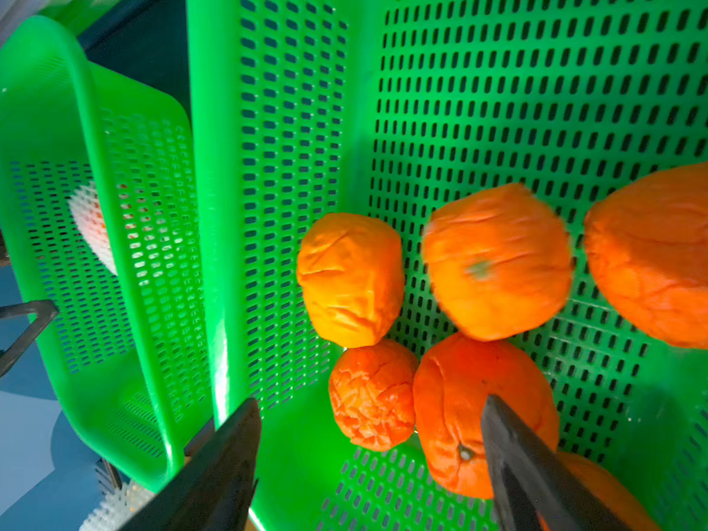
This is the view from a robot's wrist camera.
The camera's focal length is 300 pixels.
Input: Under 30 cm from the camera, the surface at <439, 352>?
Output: Yes
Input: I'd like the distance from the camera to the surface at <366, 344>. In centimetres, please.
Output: 18.4 cm
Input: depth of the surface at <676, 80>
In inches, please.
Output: 4.7 in
